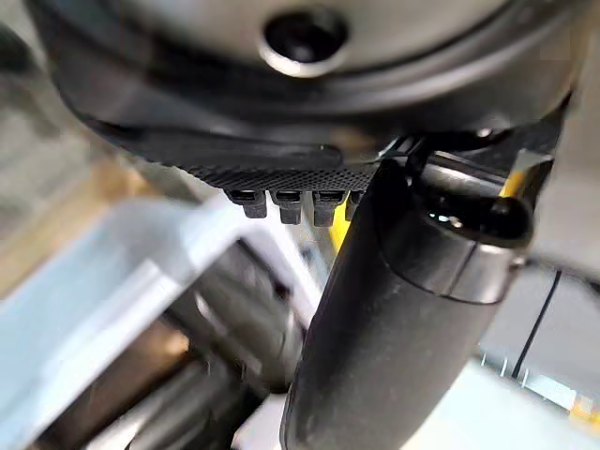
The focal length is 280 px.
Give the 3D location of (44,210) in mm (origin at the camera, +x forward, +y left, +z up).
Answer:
(523, 495, 47)

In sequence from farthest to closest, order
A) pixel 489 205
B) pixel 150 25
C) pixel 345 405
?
pixel 345 405 → pixel 489 205 → pixel 150 25

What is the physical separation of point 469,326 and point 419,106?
1.96 inches

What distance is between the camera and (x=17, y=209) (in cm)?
49.5

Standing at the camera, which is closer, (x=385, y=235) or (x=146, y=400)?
(x=385, y=235)

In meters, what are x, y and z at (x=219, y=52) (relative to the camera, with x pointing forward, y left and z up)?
(0.044, 0.014, 0.028)

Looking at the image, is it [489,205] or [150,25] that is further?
[489,205]

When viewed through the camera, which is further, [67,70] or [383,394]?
[383,394]

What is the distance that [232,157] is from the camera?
0.204ft

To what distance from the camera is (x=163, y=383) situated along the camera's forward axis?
0.37 metres

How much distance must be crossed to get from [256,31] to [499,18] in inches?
1.28

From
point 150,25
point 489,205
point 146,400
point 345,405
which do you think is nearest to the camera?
point 150,25

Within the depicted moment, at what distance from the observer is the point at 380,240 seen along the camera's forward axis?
6.4 centimetres

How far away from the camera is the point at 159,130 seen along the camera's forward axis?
0.06 metres

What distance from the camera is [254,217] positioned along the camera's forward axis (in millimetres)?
154

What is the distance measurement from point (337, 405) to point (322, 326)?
24 mm

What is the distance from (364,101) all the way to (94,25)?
0.138 ft

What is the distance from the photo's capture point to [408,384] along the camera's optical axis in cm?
7.6

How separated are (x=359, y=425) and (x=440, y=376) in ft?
0.10

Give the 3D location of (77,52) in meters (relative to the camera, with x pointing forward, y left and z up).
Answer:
(0.044, 0.037, 0.029)

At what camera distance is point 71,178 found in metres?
0.54

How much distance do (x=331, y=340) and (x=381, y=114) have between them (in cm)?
5.9

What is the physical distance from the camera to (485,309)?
2.52 inches
